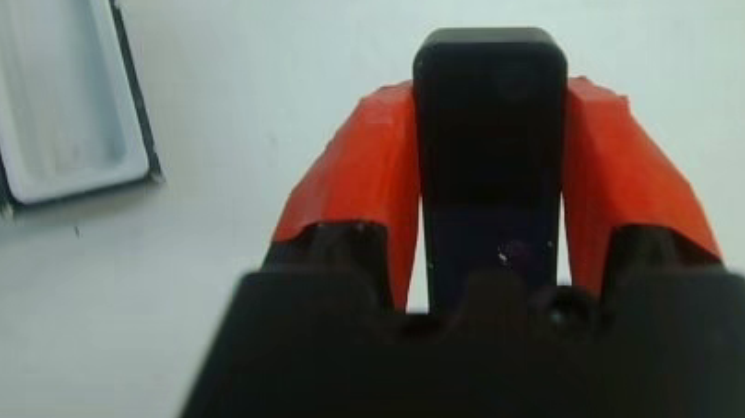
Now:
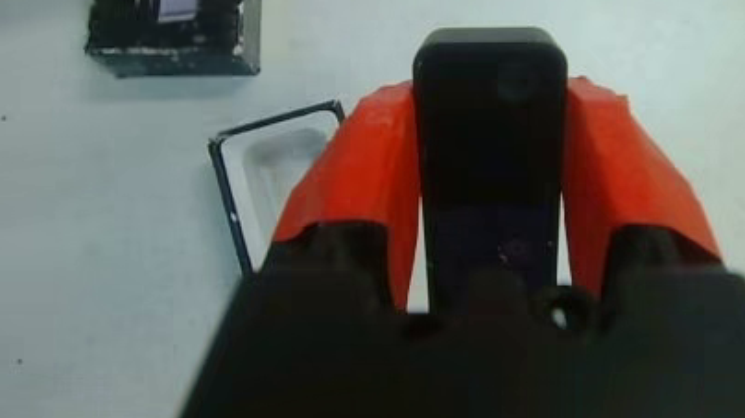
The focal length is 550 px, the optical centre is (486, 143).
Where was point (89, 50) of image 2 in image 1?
out of view
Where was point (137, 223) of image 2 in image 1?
out of view
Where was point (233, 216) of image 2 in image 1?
out of view
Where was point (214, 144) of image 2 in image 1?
out of view
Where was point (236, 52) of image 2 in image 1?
out of view
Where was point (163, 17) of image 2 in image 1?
out of view
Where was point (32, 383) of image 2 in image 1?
out of view
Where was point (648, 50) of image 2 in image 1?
out of view
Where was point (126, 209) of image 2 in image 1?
out of view
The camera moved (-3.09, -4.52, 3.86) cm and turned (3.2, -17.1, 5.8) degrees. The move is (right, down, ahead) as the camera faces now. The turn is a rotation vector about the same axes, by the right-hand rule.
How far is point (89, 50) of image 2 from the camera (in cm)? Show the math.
Match in image 1: out of view, so can't triangulate
Depth ≈ 19.1 cm
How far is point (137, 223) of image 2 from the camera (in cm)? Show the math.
Match in image 1: out of view, so can't triangulate
Depth ≈ 20.2 cm
